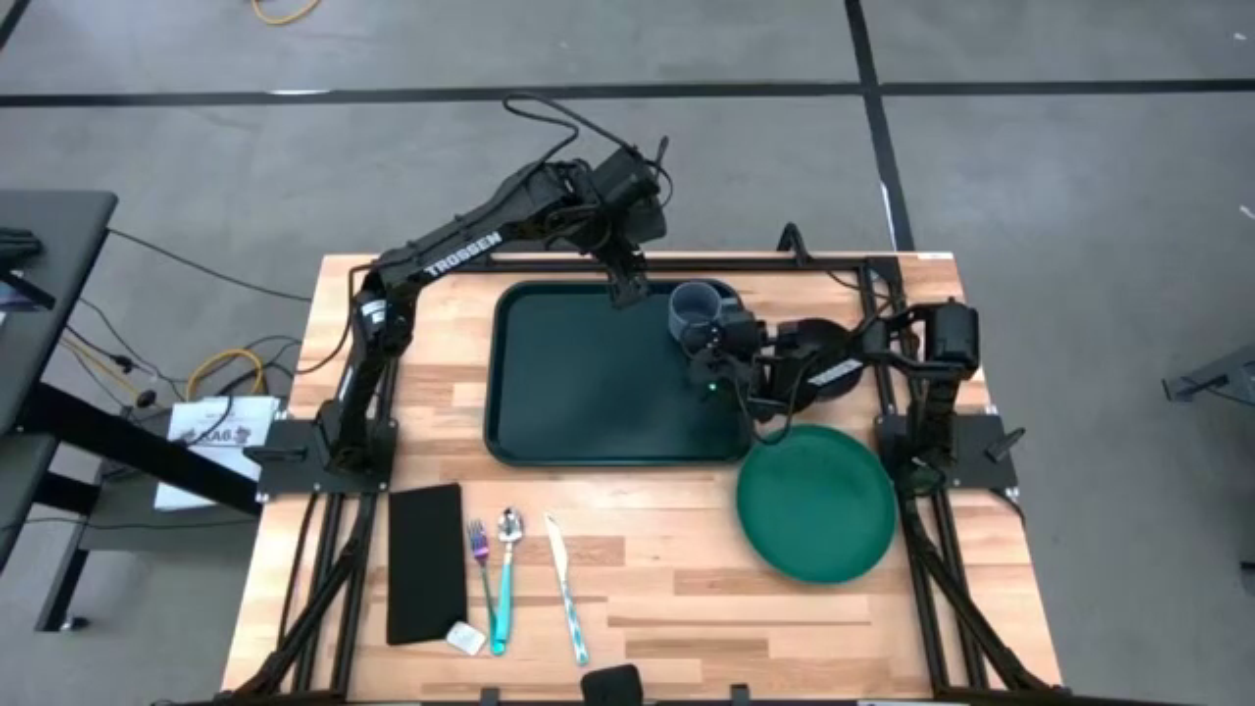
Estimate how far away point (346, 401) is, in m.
0.850
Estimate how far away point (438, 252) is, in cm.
68.6
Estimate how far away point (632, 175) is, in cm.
71.2
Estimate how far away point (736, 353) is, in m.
0.977
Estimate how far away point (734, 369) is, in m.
0.885
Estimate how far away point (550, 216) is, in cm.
67.7
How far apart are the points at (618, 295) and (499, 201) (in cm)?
20.7
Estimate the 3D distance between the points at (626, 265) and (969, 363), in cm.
43.1
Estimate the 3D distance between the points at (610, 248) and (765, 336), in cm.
33.8
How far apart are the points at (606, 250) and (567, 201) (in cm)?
13.0
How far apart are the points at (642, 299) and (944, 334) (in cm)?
35.9
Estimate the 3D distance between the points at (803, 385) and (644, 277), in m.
0.266
